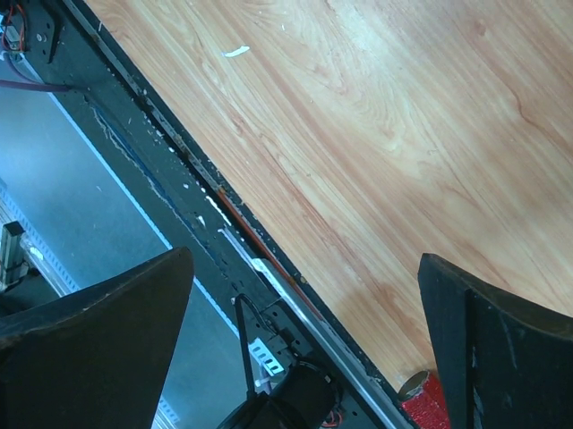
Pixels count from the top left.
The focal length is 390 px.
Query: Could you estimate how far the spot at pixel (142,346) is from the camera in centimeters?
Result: 11.3 cm
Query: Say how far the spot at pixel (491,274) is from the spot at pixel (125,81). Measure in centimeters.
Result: 43.4 cm
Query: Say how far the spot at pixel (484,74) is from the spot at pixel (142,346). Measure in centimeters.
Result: 23.9 cm
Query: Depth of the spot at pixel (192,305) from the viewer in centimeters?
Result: 54.1 cm
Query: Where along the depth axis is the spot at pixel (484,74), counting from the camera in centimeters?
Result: 23.1 cm
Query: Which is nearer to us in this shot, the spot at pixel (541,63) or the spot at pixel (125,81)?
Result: The spot at pixel (541,63)
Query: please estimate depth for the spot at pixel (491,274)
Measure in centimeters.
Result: 27.6 cm
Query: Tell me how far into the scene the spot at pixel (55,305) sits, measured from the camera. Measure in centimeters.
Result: 9.5 cm
